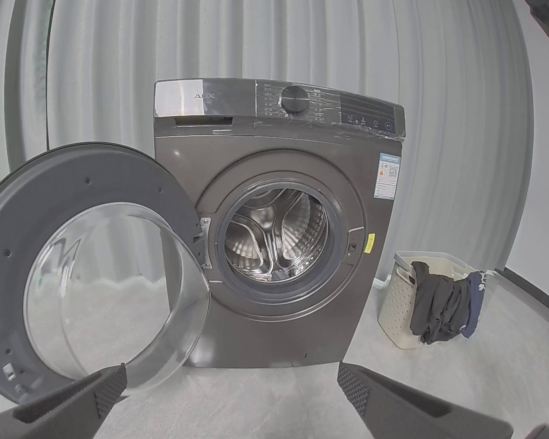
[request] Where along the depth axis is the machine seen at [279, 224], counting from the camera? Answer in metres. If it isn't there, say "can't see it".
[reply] Around 0.850 metres.
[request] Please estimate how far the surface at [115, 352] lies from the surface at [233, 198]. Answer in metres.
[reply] Around 0.724 metres.
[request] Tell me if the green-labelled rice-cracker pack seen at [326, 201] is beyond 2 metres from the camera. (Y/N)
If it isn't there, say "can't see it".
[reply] can't see it
